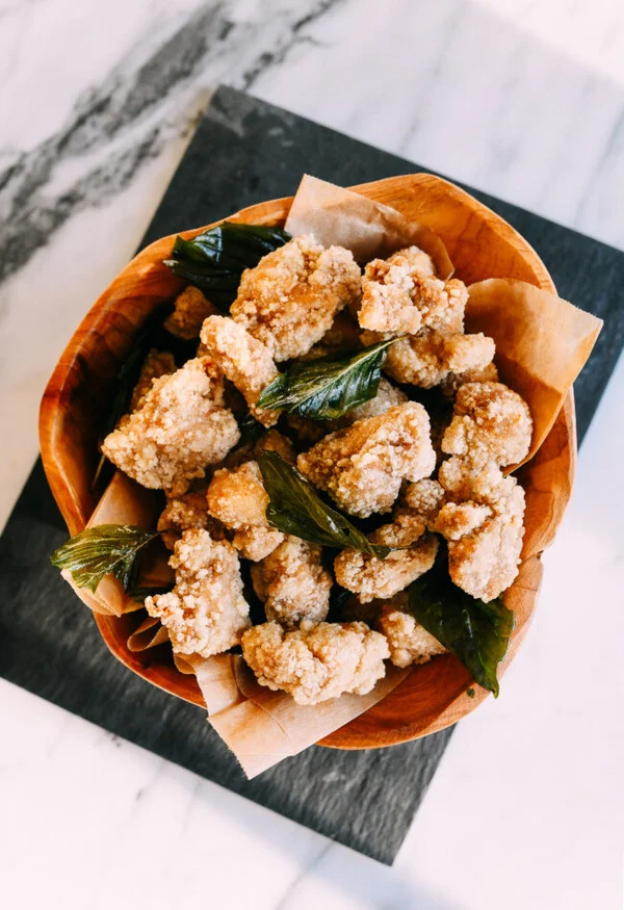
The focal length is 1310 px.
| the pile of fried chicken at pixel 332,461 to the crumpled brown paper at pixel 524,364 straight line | 0.085 meters |
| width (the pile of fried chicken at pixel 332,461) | 0.160 meters |
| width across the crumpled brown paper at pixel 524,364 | 0.194 meters |
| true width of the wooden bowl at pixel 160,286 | 0.196 meters |
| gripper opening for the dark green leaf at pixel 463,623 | 0.027 meters |
